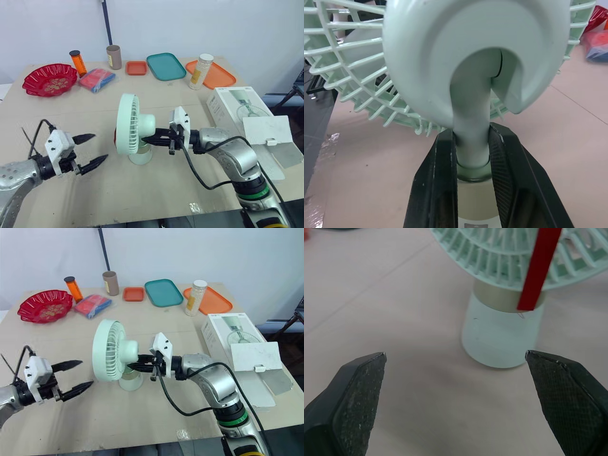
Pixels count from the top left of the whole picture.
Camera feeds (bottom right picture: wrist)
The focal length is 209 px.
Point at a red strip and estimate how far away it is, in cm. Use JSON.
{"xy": [540, 263], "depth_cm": 10.9}
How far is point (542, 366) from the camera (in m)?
0.088
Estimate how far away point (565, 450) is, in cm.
7.2
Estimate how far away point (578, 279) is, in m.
0.112
